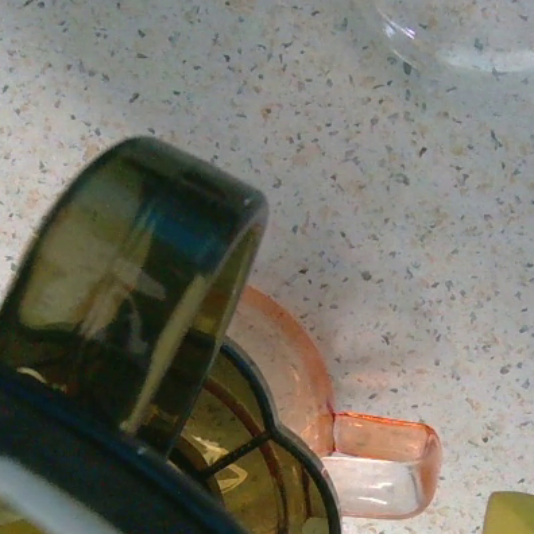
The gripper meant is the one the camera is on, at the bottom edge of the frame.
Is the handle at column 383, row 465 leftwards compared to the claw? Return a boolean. False
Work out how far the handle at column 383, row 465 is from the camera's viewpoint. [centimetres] 12.8 cm
